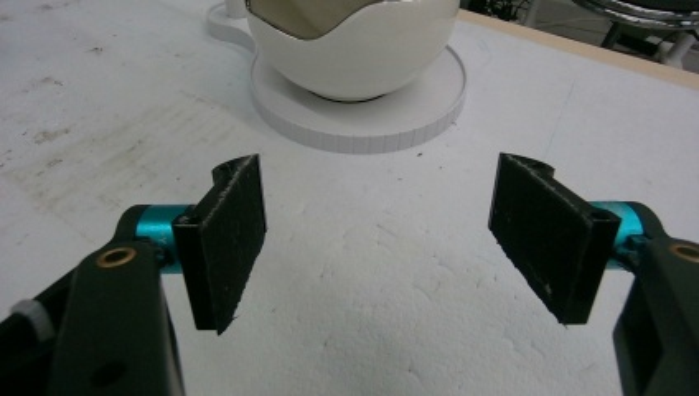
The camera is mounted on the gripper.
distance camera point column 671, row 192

22 cm

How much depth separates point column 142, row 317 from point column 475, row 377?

10 cm

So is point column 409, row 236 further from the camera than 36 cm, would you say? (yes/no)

no

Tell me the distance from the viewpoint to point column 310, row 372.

15 cm

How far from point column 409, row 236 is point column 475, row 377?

7 cm

